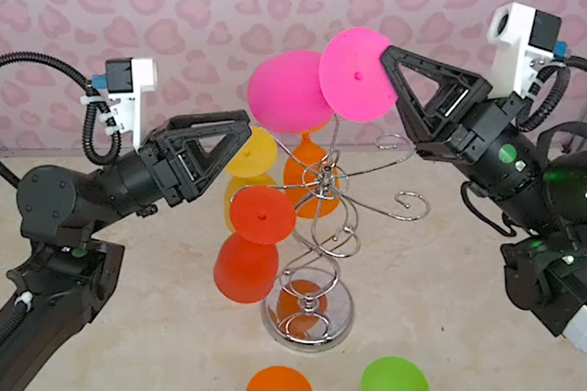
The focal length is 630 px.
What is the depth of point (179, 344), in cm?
97.0
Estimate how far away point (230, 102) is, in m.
1.179
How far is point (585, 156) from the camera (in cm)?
46.4
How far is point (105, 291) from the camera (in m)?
0.623
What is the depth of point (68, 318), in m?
0.579
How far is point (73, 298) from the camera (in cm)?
58.1
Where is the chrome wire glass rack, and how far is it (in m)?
(310, 310), 0.986 m
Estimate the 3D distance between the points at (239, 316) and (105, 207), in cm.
43.9
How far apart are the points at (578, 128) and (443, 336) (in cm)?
54.8
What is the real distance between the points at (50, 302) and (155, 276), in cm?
48.4
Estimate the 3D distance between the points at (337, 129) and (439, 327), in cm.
38.9
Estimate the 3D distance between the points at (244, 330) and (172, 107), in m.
0.447
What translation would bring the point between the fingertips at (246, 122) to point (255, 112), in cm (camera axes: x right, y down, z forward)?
1.0, -1.5, 3.2
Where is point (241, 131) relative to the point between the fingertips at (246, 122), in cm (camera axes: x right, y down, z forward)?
-0.5, 1.3, -3.6
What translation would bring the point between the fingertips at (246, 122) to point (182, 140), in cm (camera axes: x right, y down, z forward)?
-5.9, 2.2, -4.9
